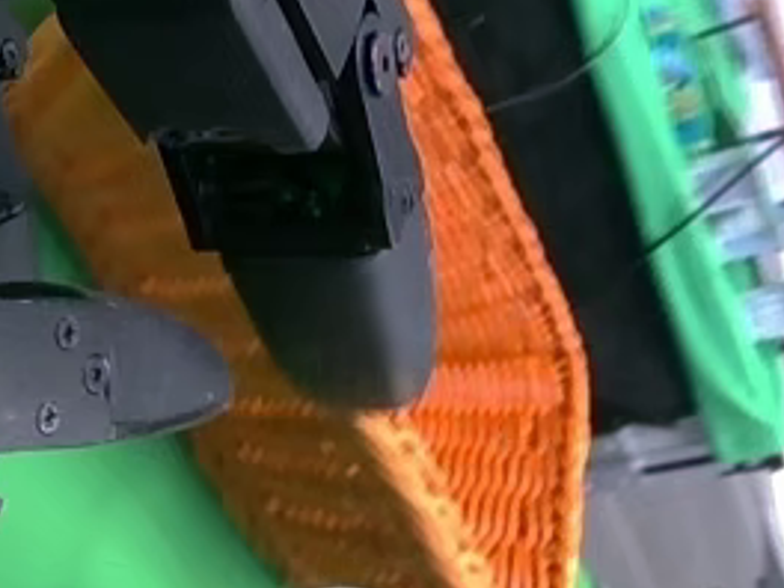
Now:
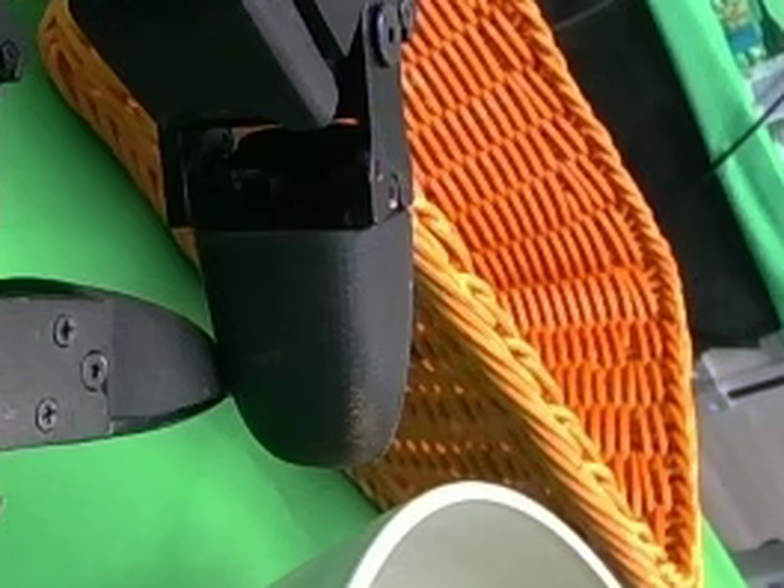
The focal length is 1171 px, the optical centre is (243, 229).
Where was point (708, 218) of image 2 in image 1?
[636, 301]
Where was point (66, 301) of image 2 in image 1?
on the gripper
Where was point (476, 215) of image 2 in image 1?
hidden
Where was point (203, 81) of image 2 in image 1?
moved
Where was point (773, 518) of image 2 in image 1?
out of view
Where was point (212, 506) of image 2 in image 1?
[108, 557]
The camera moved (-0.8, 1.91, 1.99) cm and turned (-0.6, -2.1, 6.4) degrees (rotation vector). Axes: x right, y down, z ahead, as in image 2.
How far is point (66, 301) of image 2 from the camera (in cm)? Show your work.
Match in image 1: it moves with the camera, so can't triangulate
Depth by eye ≈ 12.8 cm
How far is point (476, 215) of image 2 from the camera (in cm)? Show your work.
Match in image 1: hidden, so can't triangulate
Depth by eye ≈ 48.1 cm
